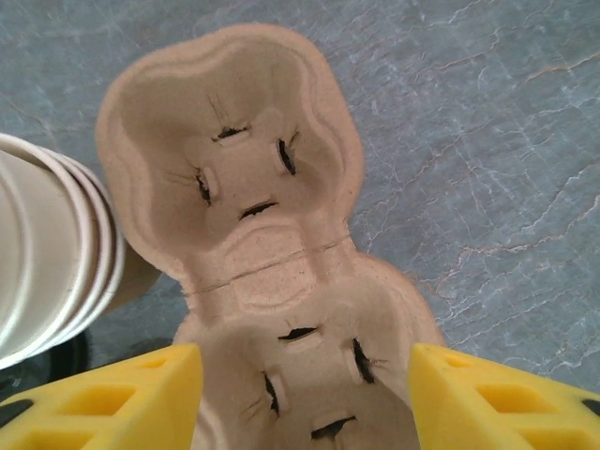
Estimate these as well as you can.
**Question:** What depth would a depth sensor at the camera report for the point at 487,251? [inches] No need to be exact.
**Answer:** 10

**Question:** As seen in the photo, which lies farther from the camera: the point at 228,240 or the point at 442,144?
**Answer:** point at 442,144

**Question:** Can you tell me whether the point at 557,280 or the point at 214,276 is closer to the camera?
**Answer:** point at 214,276

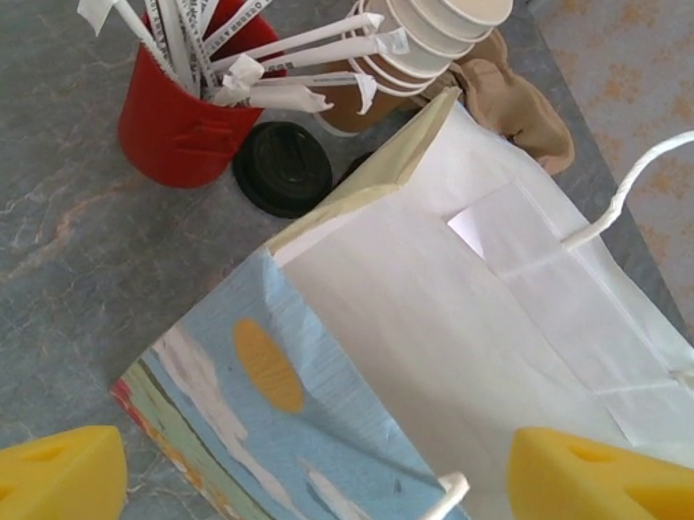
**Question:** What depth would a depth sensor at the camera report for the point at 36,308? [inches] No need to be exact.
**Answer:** 13

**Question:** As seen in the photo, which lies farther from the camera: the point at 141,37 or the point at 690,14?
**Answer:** point at 690,14

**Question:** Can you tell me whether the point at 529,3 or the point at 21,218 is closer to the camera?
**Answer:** point at 21,218

